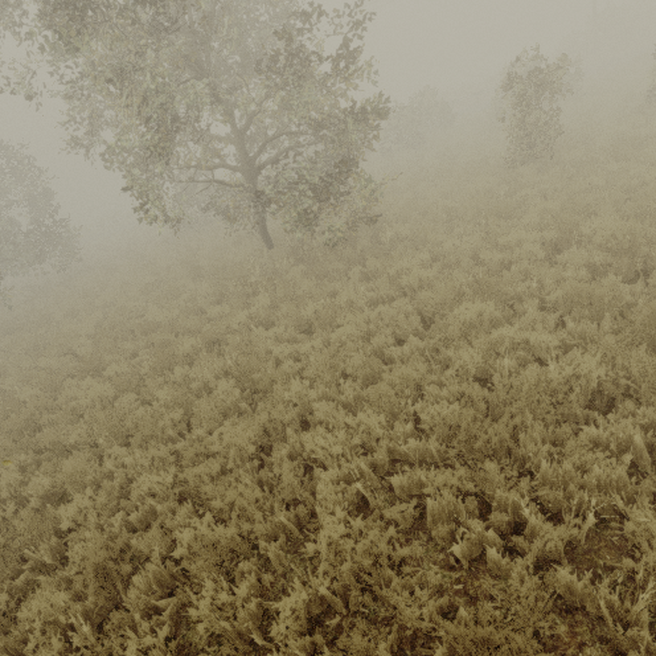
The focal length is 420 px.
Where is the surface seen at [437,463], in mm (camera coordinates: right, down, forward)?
(1201, 1520, 4778)

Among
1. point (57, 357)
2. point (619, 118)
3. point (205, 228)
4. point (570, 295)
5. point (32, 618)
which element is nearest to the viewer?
point (32, 618)

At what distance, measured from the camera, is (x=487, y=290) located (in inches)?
280

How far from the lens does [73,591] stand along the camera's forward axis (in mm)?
4344

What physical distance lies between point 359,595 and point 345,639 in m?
0.52

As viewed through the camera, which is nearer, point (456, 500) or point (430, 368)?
point (456, 500)

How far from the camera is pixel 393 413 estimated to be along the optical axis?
5.48 m

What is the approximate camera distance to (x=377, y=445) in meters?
5.24

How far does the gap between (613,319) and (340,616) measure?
15.6 ft

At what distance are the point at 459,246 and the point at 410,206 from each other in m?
3.96

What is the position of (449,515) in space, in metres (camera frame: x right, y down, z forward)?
(1.11, 1.75, 3.98)

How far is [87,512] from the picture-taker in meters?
5.37

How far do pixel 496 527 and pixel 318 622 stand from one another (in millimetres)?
1765

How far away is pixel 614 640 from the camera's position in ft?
9.69

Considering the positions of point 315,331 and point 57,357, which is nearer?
point 315,331

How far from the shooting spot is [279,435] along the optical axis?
18.9 ft

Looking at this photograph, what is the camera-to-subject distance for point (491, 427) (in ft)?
13.9

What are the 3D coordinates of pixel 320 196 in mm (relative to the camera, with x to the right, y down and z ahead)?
(-233, -3498, 11412)

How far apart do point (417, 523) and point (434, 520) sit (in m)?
0.26

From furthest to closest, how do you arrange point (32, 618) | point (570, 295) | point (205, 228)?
point (205, 228), point (570, 295), point (32, 618)

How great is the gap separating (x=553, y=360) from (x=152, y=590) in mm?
5107

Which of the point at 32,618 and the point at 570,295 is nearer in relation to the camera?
the point at 32,618

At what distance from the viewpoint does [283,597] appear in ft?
11.6
